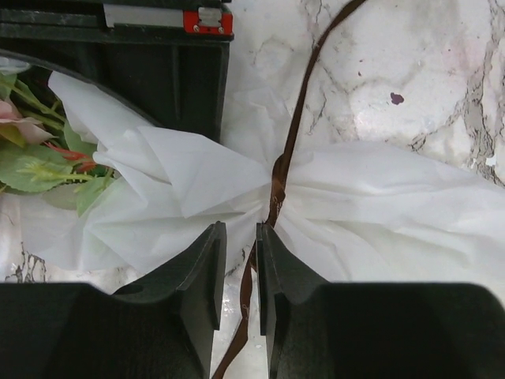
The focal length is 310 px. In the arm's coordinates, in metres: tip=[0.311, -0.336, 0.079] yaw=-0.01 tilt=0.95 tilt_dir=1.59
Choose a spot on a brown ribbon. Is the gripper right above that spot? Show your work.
Brown ribbon: pixel (281, 167)
Spot straight below the gripper: (244, 230)
Offset right in the picture ≈ 0.020 m
Offset up in the picture ≈ 0.033 m
Picture right, in the arm's axes = (cos(yaw), sin(yaw)) = (cos(-0.01), sin(-0.01)) = (1.000, -0.010)
Picture up, in the arm's axes = (-sin(yaw), cos(yaw)) = (0.010, 1.000)
Move = offset right × picture right + offset up × picture up = 0.020 × (1.000, -0.010) + 0.033 × (0.010, 1.000) = (0.020, 0.033) m
Goal = tip + move = (0.311, -0.336) + (0.020, 0.033) = (0.331, -0.303) m
Distance to move = √(0.020² + 0.033²) = 0.039 m
Lined up (within 0.02 m)? 0.039 ≥ 0.02, so no
